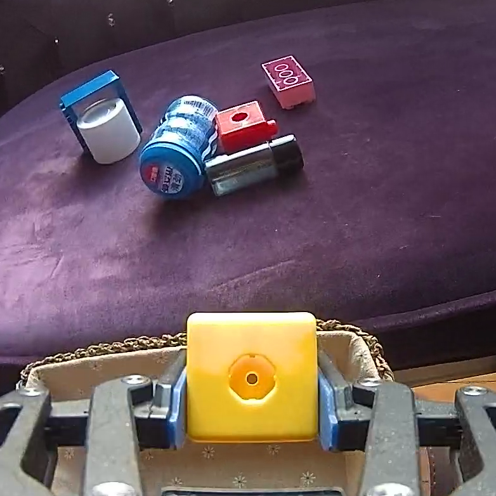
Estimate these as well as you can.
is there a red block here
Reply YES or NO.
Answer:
YES
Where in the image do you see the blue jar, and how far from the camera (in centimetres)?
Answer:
(176, 149), 32 centimetres
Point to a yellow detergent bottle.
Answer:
yellow detergent bottle not visible
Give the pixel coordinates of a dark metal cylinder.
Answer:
(251, 165)
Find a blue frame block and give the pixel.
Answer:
(93, 96)
